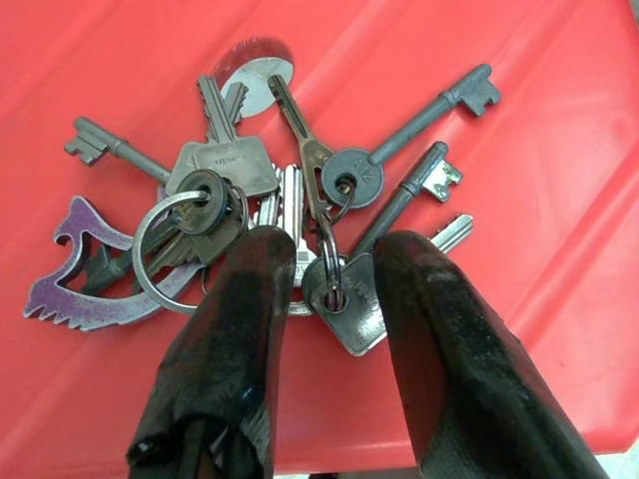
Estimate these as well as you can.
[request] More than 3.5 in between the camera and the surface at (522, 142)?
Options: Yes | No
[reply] Yes
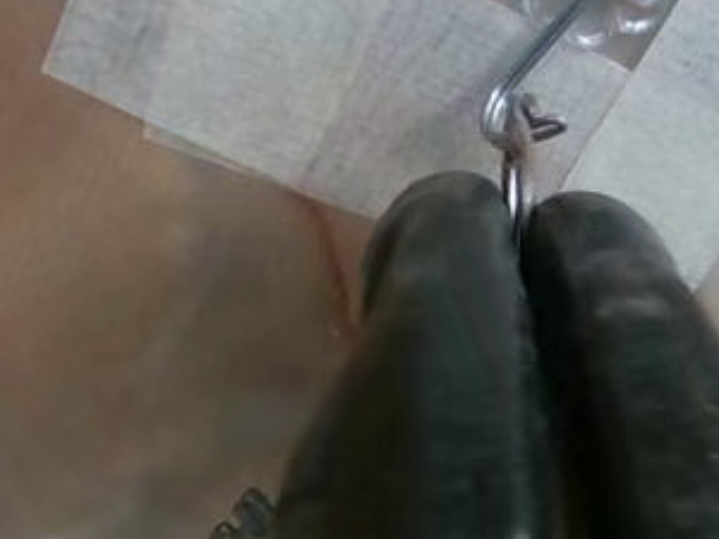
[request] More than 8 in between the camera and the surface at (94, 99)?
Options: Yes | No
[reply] No
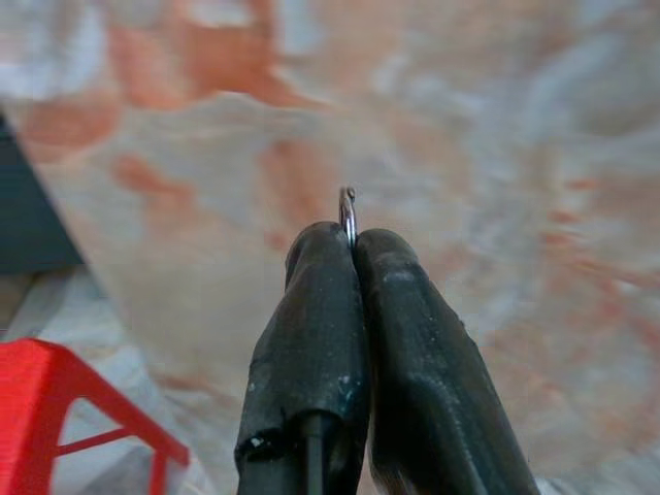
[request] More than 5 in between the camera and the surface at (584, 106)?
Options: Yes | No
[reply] Yes
